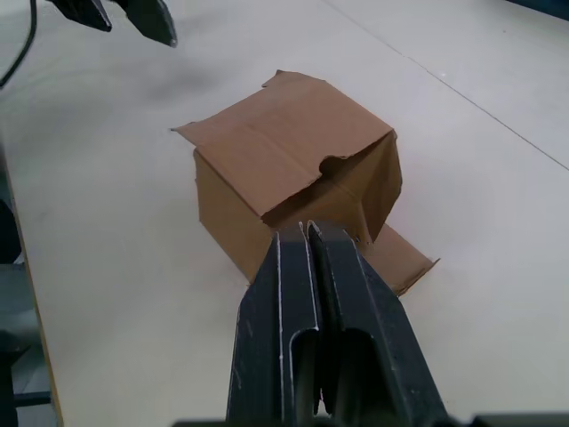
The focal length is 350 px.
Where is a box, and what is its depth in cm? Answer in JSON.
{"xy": [295, 153], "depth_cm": 19.4}
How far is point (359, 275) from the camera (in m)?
0.069
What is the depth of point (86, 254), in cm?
23.4
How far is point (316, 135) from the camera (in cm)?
20.2
